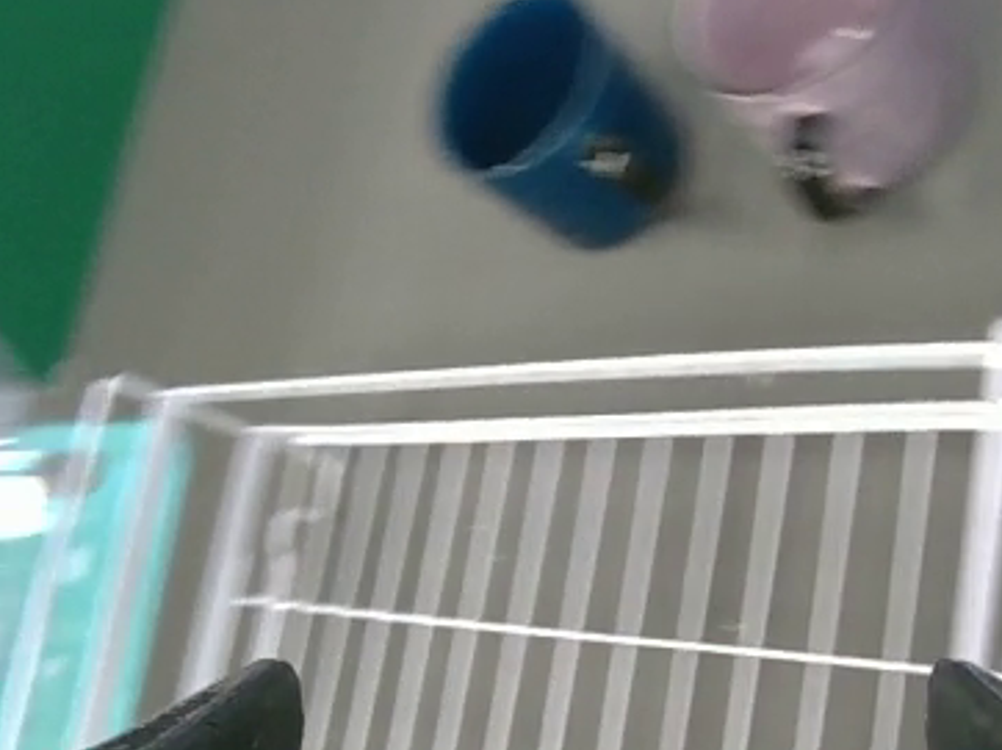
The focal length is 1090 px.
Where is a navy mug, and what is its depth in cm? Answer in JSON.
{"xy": [588, 125], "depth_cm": 44.2}
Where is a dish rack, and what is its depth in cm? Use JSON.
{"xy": [613, 615], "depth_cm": 47.4}
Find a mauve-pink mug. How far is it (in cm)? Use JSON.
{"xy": [815, 26], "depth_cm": 46.2}
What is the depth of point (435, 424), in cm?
54.5
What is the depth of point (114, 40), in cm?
76.6
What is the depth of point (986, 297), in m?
0.418
